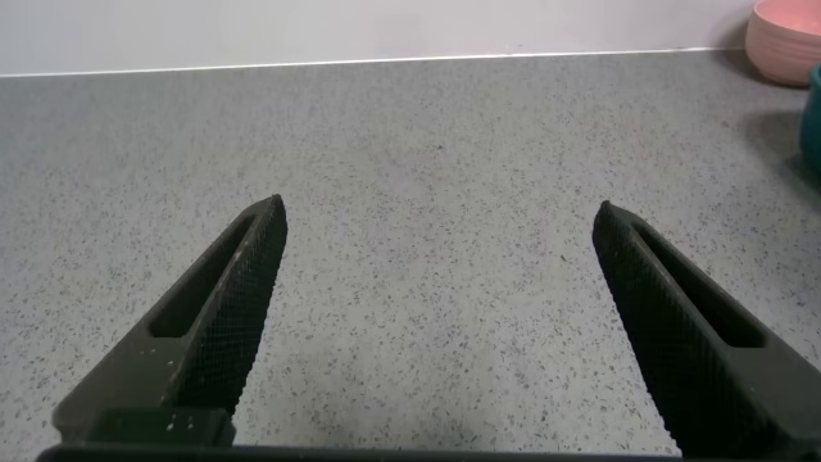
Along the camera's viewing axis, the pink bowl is 49.6 cm out.
